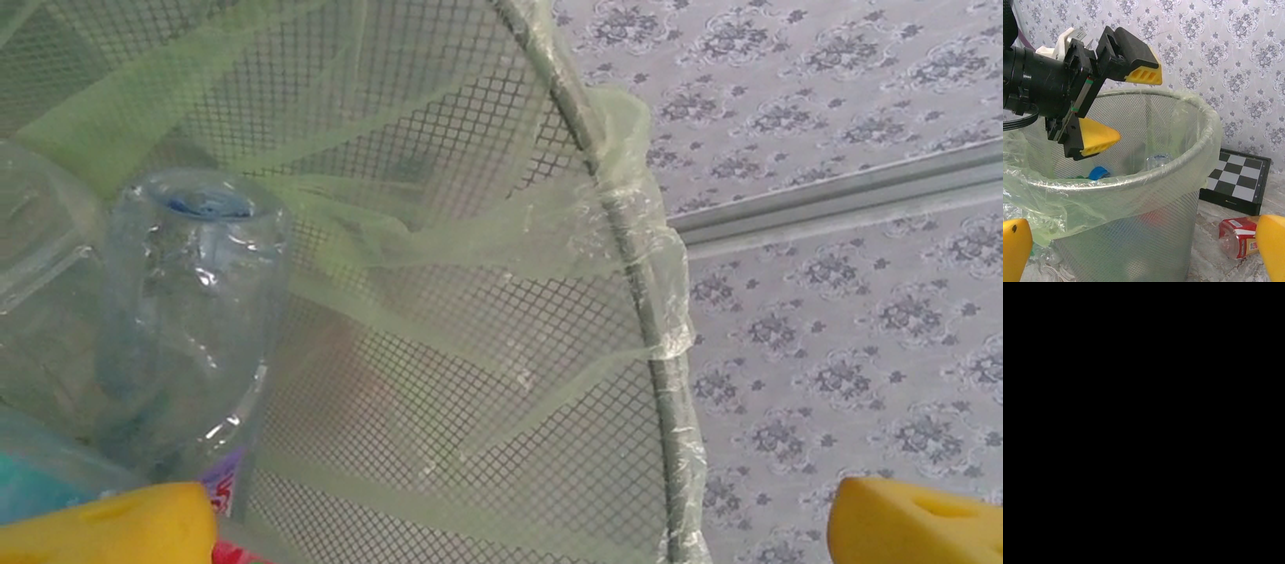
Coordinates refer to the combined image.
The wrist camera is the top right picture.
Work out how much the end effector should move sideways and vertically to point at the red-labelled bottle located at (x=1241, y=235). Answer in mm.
Right by 167 millimetres; down by 234 millimetres

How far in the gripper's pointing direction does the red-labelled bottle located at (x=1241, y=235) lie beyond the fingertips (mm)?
207 millimetres

